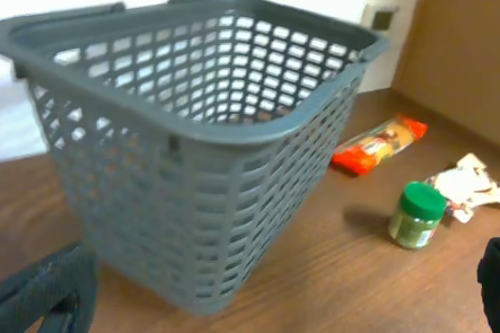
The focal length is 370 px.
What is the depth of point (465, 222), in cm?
65.1
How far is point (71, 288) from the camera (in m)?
0.082
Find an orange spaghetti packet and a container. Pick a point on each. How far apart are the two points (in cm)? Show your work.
Orange spaghetti packet: at (360, 154), depth: about 72.2 cm
Container: at (418, 215), depth: about 53.3 cm
Gap across the image: about 9.4 cm
Depth gap = 72.2 - 53.3 = 18.9 cm
Distance = sqrt(gap across the image^2 + depth gap^2) = sqrt(9.4^2 + 18.9^2) = 21.1 cm
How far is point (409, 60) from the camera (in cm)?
113.4
